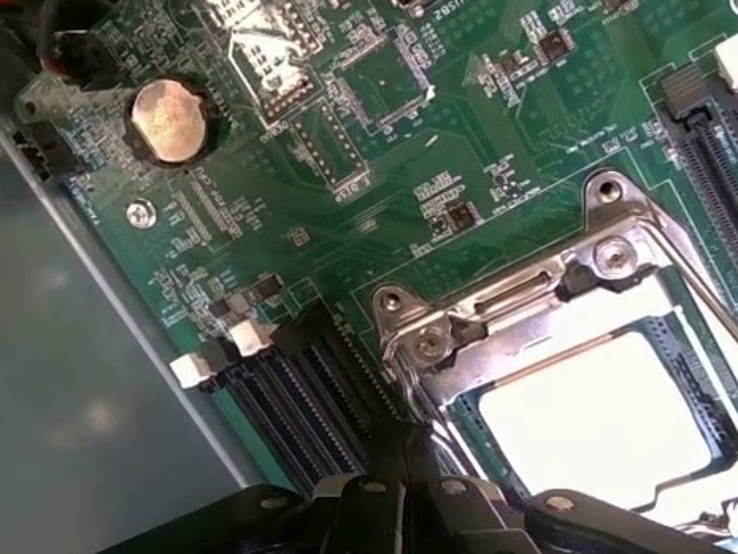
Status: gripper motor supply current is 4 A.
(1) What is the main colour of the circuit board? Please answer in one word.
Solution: Green
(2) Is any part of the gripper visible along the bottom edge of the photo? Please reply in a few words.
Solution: Yes, it is visible.
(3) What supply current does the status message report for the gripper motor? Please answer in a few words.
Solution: 4 A
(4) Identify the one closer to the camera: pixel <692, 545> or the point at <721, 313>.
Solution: Pixel <692, 545>.
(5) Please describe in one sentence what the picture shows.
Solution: The picture shows a computer motherboard inside a case, with a processor socket, memory slots and a round coin battery, viewed from above a dark gripper.
